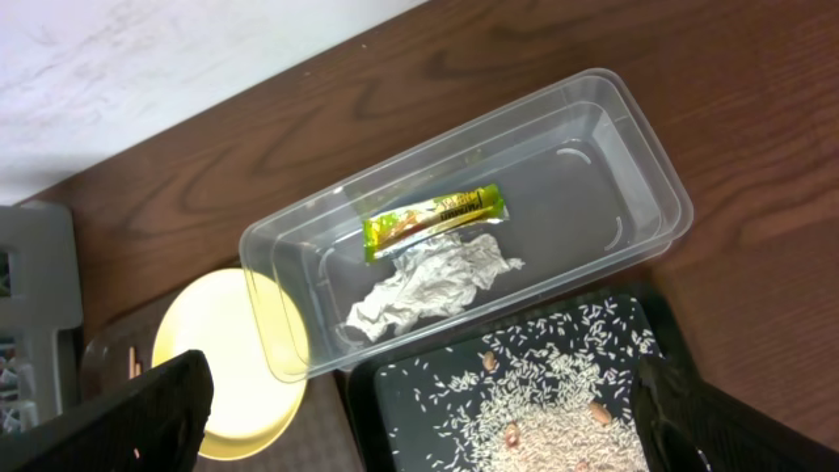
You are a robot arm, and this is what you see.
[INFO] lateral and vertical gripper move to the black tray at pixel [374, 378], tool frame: left by 41 mm, down by 221 mm
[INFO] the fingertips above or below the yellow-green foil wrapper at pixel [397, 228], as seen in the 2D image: below
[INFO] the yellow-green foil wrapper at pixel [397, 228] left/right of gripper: left
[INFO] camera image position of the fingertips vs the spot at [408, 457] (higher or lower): higher
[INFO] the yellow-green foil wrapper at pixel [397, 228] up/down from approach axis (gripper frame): down by 90 mm
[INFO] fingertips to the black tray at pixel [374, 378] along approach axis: 238 mm
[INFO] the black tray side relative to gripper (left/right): left
